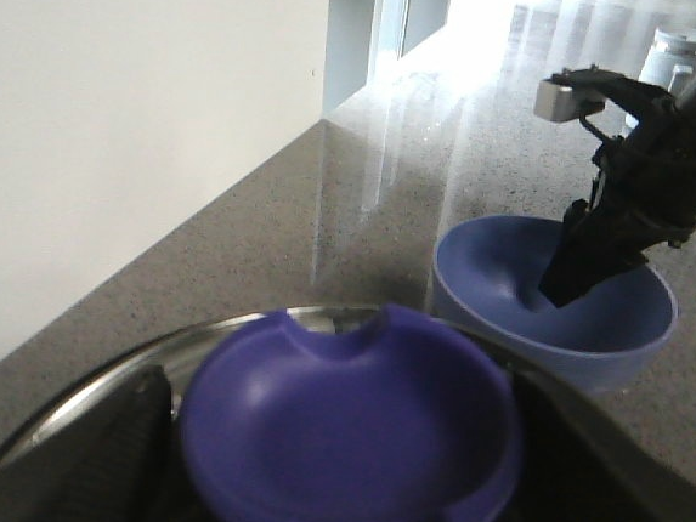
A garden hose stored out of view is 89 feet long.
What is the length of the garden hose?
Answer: The garden hose is 89 feet long.
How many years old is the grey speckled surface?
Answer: I can't tell the surface's age from the photo.
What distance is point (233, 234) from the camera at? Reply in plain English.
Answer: Its depth is about 513 mm.
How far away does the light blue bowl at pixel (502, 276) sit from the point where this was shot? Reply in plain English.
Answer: Looks like 455 mm.
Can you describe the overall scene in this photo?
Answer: A blurry, dark blue-purple object is close to the camera, in front of a round metallic rim. A blue bowl sits on a grey speckled surface on the right, with a black jointed device reaching over it. A plain white area fills the upper left.
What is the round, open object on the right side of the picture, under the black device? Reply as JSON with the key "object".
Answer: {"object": "blue bowl"}
